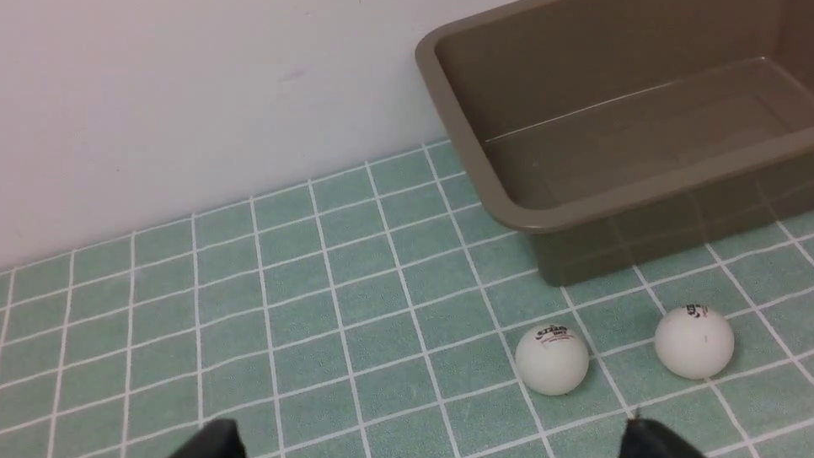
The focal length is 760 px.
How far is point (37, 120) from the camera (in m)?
0.533
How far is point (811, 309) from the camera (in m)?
0.439
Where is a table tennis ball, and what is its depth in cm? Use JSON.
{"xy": [693, 333], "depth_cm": 39.9}
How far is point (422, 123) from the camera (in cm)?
60.9
